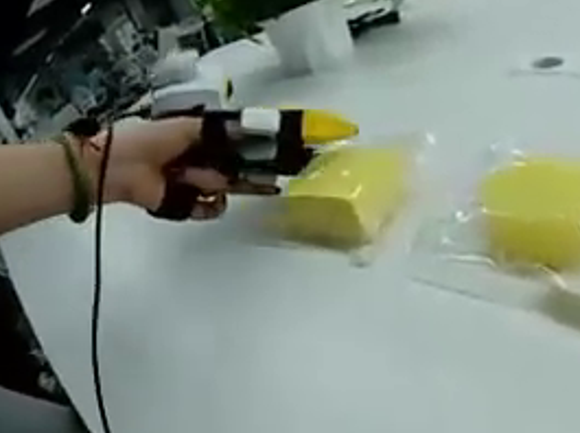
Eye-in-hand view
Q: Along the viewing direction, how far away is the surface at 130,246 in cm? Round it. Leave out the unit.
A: 59
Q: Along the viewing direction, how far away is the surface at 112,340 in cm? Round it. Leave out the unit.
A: 43
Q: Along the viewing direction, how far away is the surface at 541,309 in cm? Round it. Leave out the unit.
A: 23
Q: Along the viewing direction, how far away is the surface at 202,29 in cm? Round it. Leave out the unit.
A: 554
